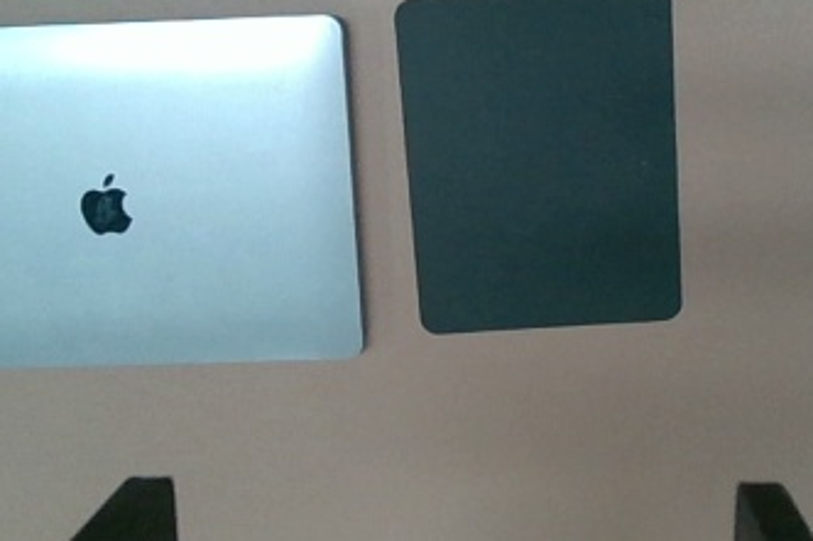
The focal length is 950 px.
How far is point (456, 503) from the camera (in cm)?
61.8
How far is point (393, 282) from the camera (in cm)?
59.0
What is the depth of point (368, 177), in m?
0.578
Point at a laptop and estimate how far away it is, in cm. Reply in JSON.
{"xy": [96, 192], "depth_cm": 57.1}
